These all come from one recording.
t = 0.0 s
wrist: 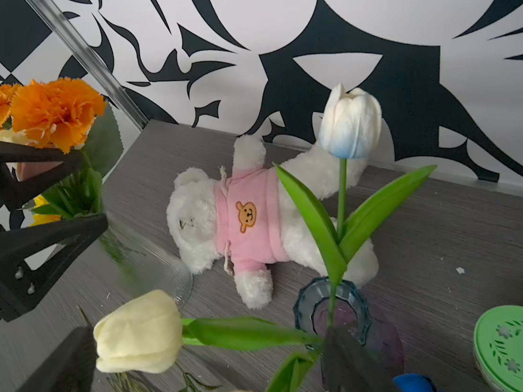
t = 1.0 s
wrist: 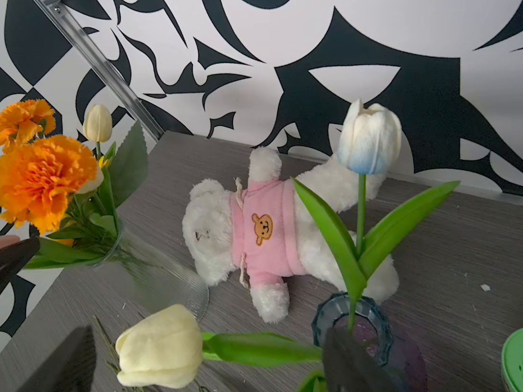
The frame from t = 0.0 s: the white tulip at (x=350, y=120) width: 37 mm.
